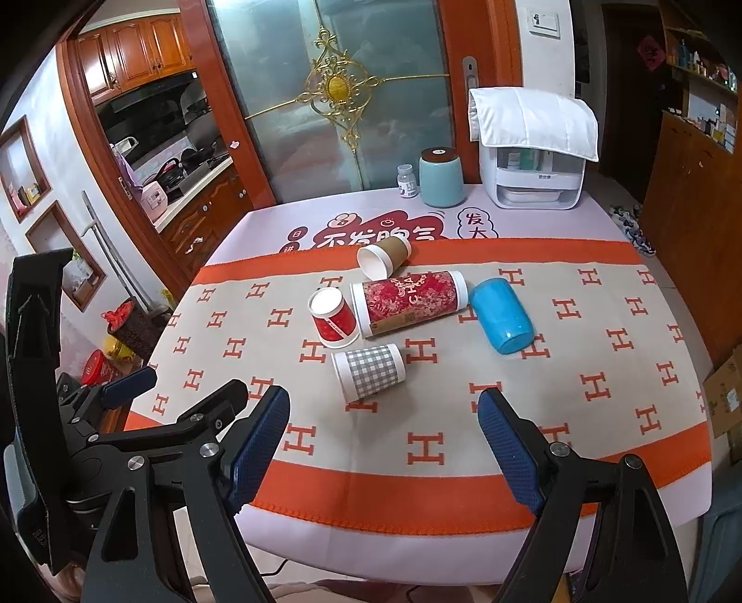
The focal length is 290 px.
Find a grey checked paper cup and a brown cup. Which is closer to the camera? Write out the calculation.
Grey checked paper cup: pixel (369, 372), depth ≈ 34.7 cm
Brown cup: pixel (384, 255), depth ≈ 47.9 cm
Compare the depths: 34.7 < 47.9
Answer: grey checked paper cup
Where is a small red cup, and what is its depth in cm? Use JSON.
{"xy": [332, 317], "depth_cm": 40.3}
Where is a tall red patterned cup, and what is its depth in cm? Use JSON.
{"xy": [408, 302], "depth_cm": 39.8}
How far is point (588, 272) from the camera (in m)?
0.45
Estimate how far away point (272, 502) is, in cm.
30.2
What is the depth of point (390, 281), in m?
0.41
